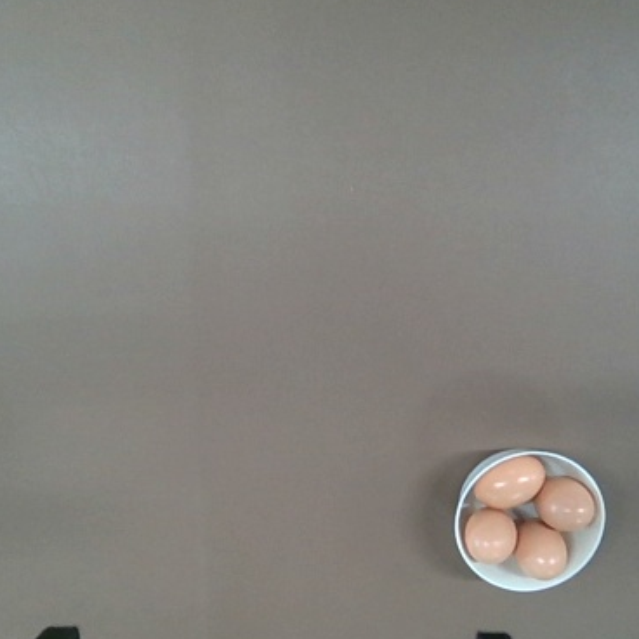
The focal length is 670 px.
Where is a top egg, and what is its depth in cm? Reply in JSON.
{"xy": [514, 483], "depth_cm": 52.6}
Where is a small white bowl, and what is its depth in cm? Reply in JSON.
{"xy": [506, 575], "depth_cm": 54.1}
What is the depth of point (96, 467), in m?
0.570
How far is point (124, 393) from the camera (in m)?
0.555
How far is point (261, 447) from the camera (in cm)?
56.5
